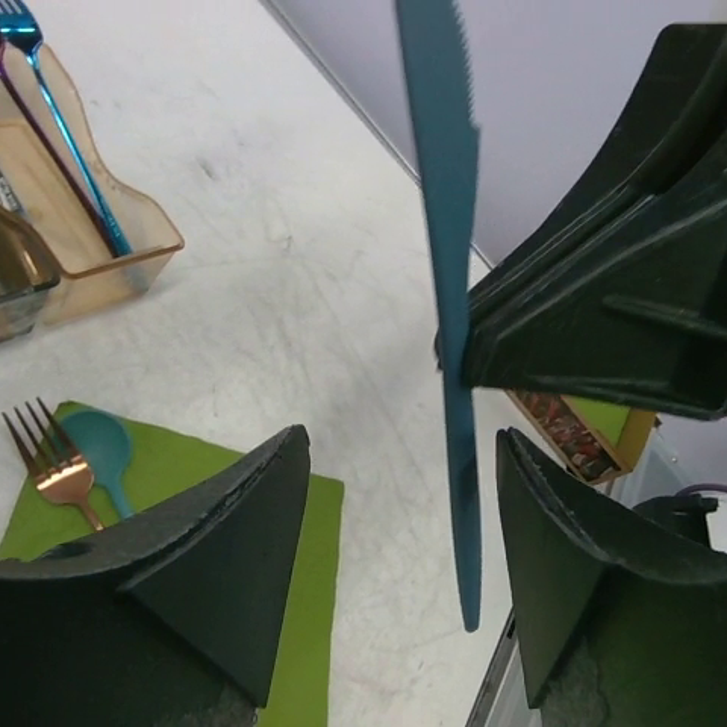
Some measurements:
Q: A card covers exactly one half of the image, right or left. Which half must it be if the teal spoon near x=99, y=432 is showing?
A: Right.
Q: Which direction should a lid resting on the teal-blue knife near x=432, y=31 be shifted in the image to cover the copper fork near x=58, y=468 instead, right or left?
A: Left.
Q: Told to pick the object farther right in the photo, which should the robot choose: the teal-blue knife near x=432, y=31 or the teal spoon near x=99, y=432?
A: The teal-blue knife.
Q: If the photo is rotated 90 degrees clockwise, which ends up farther left: the teal spoon near x=99, y=432 or the teal-blue knife near x=432, y=31?
A: The teal spoon.
Q: Suppose the image is mirrored so that its left and right trade places. Is the copper fork near x=58, y=468 then on the right or left side?
A: Right.
Q: Viewed upside down, would the teal-blue knife near x=432, y=31 look higher in the photo than the teal spoon near x=99, y=432?
A: No.
